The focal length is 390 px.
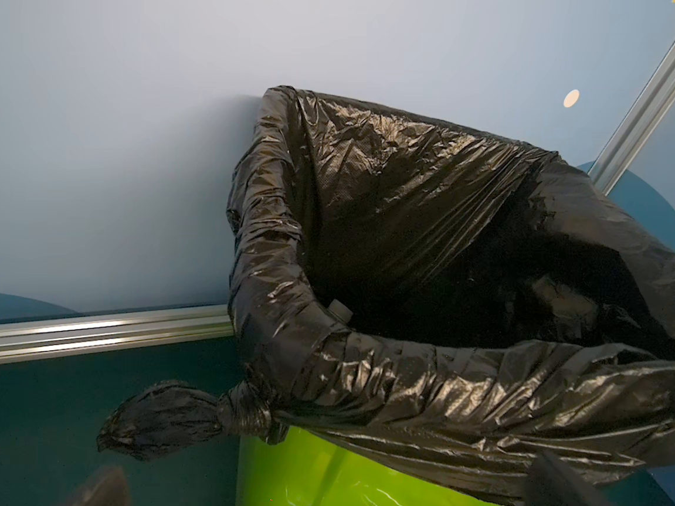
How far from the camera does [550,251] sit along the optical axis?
347mm

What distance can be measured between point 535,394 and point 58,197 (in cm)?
43.5

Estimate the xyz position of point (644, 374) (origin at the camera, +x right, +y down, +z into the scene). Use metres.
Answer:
(0.120, 0.044, 0.161)

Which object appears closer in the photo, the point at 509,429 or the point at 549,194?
the point at 509,429

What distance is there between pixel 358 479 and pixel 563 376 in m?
0.140

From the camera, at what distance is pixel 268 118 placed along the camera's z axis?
0.277 meters

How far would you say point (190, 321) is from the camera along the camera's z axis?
49.7 centimetres

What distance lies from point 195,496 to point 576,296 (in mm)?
423

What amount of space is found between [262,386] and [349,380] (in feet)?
0.164

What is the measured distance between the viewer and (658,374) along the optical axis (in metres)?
0.161

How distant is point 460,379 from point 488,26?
0.432 m

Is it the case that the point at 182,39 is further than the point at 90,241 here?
No

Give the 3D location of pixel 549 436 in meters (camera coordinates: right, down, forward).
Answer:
(0.084, 0.068, 0.161)

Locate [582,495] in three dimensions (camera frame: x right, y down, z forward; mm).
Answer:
(46, 43, 77)

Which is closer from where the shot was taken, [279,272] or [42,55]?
[279,272]

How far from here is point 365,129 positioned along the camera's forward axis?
1.206ft

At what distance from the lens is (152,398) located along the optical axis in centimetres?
18.7

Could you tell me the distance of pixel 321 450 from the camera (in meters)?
0.224

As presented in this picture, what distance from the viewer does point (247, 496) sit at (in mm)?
347

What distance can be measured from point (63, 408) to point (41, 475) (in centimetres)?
7.0

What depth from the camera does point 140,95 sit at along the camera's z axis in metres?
0.355

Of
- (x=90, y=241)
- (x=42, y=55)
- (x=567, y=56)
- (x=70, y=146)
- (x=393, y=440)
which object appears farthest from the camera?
(x=567, y=56)

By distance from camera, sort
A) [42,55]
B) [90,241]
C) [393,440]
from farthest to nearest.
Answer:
1. [90,241]
2. [42,55]
3. [393,440]
